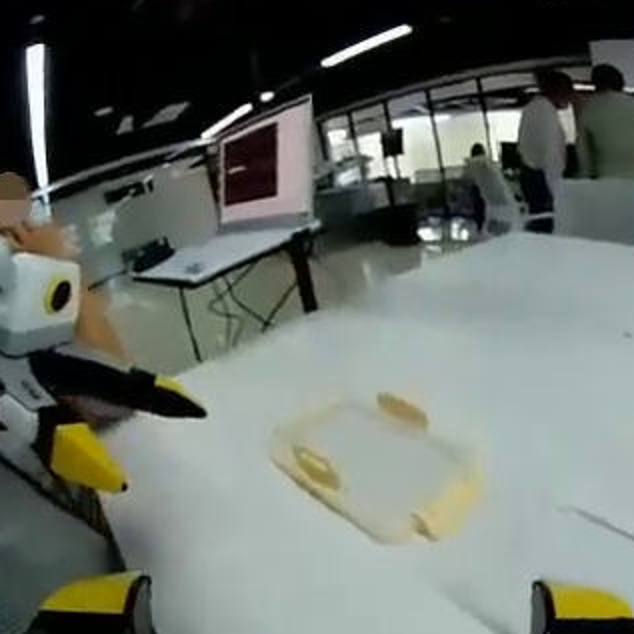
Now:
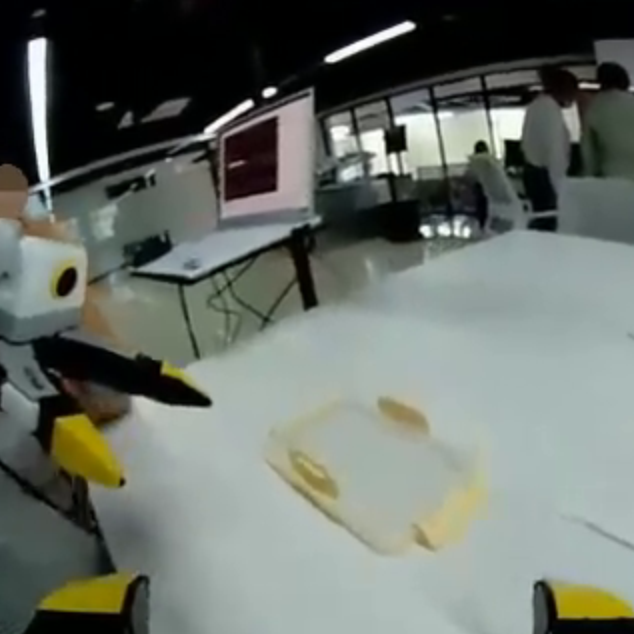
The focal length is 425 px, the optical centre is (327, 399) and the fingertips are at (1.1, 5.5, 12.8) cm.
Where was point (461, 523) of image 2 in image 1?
[460, 513]
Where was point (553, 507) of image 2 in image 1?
[549, 499]
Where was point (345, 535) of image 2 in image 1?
[347, 525]
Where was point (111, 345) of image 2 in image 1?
[105, 357]
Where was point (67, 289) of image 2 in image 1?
[61, 303]
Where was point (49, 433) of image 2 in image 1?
[49, 441]
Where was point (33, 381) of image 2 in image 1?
[30, 392]
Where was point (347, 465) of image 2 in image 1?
[348, 460]
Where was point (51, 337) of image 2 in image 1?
[45, 351]
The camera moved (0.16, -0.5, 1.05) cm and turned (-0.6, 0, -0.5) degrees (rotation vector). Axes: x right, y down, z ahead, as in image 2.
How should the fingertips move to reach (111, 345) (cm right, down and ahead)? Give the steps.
In image 1: (105, 357)
Lens distortion: too large to triangulate
Estimated depth ≈ 29.6 cm
Right of the camera ≈ -16.7 cm
Down from the camera ≈ -4.2 cm
From the fingertips = (right, down, depth) - fingertips = (-16.7, -4.2, 29.6) - (1.1, 5.5, 12.8) = (-17.8, -9.7, 16.8) cm
Between the fingers? no
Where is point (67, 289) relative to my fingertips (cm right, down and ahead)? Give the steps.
In image 1: (61, 303)
Lens distortion: too large to triangulate
Estimated depth ≈ 24.6 cm
Right of the camera ≈ -18.0 cm
Down from the camera ≈ -7.6 cm
From the fingertips = (right, down, depth) - fingertips = (-18.0, -7.6, 24.6) - (1.1, 5.5, 12.8) = (-19.1, -13.1, 11.8) cm
Between the fingers? no
